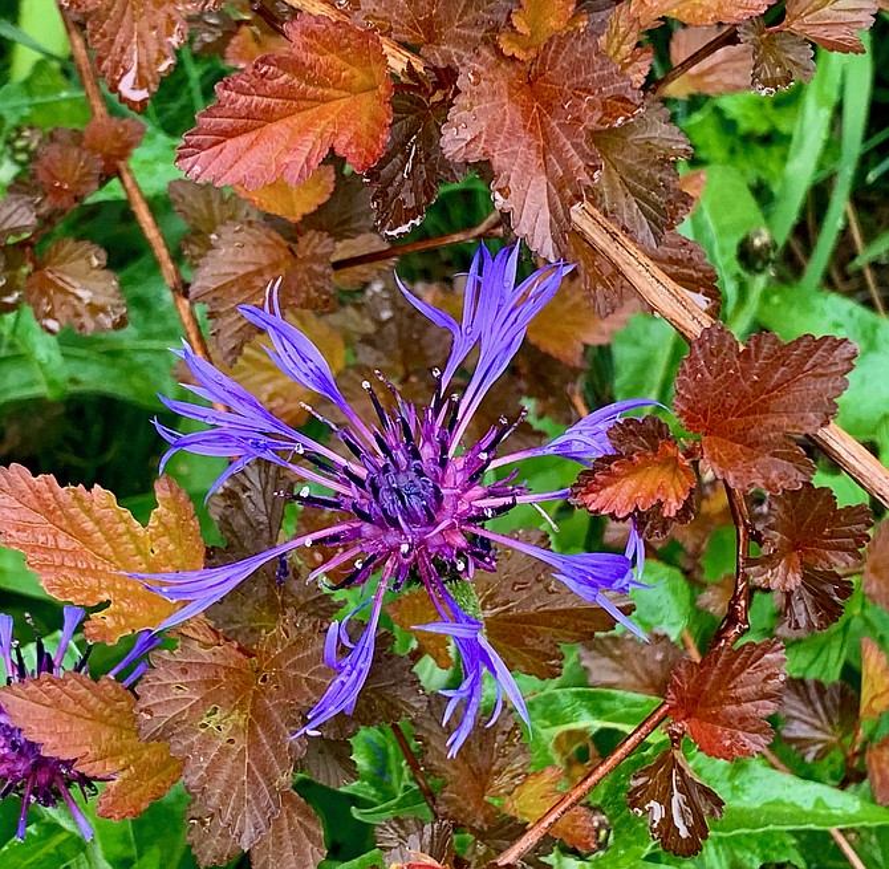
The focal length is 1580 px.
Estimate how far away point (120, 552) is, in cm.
18.6
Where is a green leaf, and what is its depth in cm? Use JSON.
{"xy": [847, 161], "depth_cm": 29.2}
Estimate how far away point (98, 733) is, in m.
0.18
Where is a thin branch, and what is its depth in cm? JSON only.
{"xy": [136, 195], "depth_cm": 22.7}
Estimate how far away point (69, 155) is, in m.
0.22
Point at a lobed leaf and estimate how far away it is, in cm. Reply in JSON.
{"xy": [540, 129], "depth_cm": 17.2}
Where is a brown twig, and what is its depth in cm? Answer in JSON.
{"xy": [425, 244], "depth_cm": 20.6}
